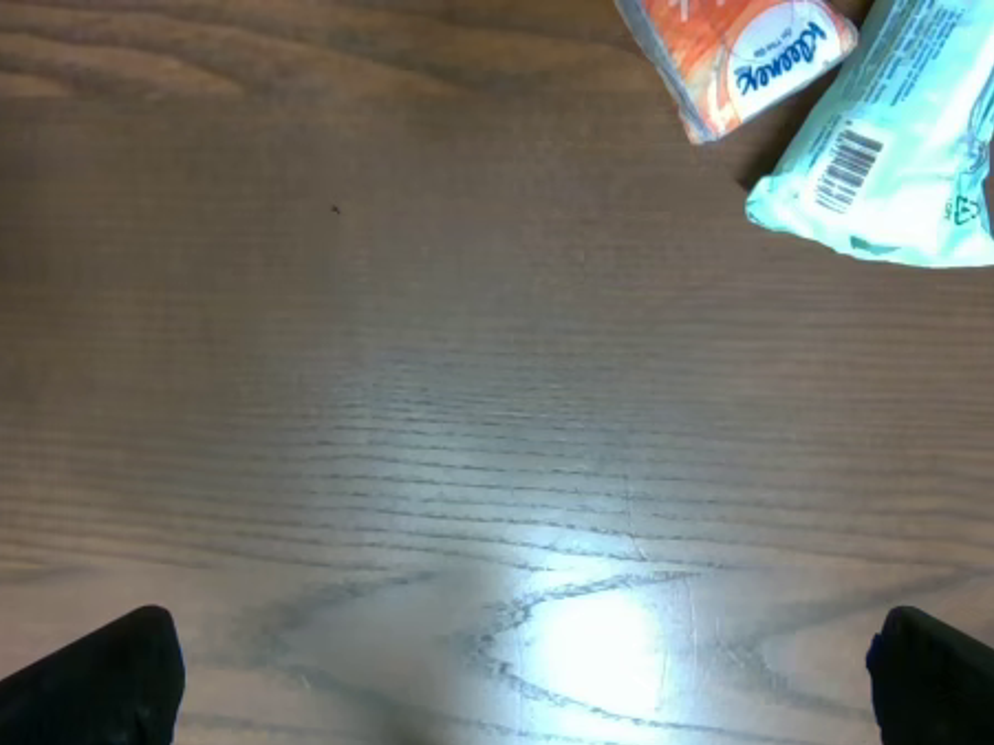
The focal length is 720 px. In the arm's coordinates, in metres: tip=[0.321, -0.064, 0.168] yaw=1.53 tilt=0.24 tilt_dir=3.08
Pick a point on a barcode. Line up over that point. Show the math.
Barcode: pixel (854, 146)
Going straight down, the gripper lands at: (513, 385)
Gap right in the picture ~ 0.103 m
Gap up in the picture ~ 0.083 m
Picture right, in the arm's axes = (cos(yaw), sin(yaw)) = (cos(1.53), sin(1.53)) = (0.041, 0.999)
Picture up, in the arm's axes = (-sin(yaw), cos(yaw)) = (-0.999, 0.041)
Move = gap right * picture right + gap up * picture up = 0.103 * (0.041, 0.999) + 0.083 * (-0.999, 0.041) = (-0.079, 0.106) m
Goal = tip + move = (0.321, -0.064) + (-0.079, 0.106) = (0.242, 0.042) m
Distance to move = sqrt((-0.079)**2 + 0.106**2) = 0.132 m
Lined up already (within 0.02 m)? 0.132 >= 0.02, so no
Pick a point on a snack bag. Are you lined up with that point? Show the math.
Snack bag: pixel (737, 51)
Going straight down, the gripper lands at: (513, 385)
Gap right in the picture ~ 0.065 m
Gap up in the picture ~ 0.109 m
Picture right, in the arm's axes = (cos(yaw), sin(yaw)) = (cos(1.53), sin(1.53)) = (0.041, 0.999)
Picture up, in the arm's axes = (-sin(yaw), cos(yaw)) = (-0.999, 0.041)
Move = gap right * picture right + gap up * picture up = 0.065 * (0.041, 0.999) + 0.109 * (-0.999, 0.041) = (-0.106, 0.069) m
Goal = tip + move = (0.321, -0.064) + (-0.106, 0.069) = (0.215, 0.005) m
Distance to move = sqrt((-0.106)**2 + 0.069**2) = 0.126 m
Lined up (within 0.02 m)? 0.126 >= 0.02, so no
